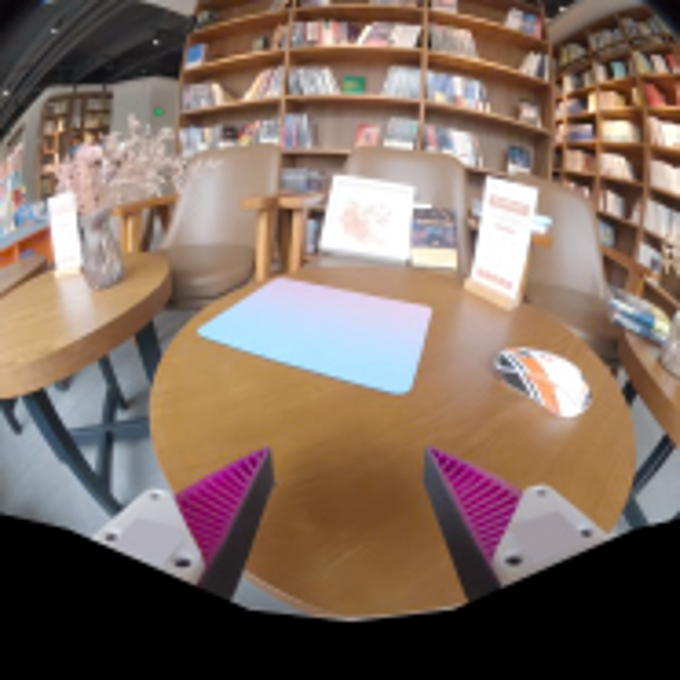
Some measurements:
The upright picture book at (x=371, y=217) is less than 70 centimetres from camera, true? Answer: no
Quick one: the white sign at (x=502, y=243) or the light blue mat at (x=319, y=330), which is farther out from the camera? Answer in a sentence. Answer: Of the light blue mat at (x=319, y=330) and the white sign at (x=502, y=243), the one with the larger depth is the white sign.
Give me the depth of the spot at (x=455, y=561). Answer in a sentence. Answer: Looking through the camera, the spot at (x=455, y=561) is about 8.7 centimetres away.
